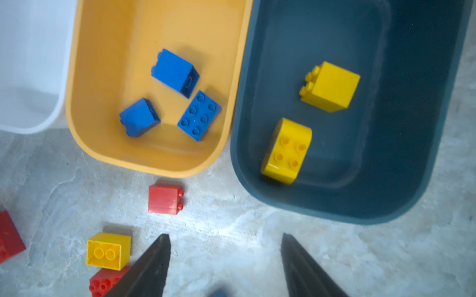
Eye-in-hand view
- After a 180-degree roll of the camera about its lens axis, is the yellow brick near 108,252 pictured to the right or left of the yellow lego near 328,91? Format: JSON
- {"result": "right"}
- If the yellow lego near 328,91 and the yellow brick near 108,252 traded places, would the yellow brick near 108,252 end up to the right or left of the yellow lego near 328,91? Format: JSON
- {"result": "right"}
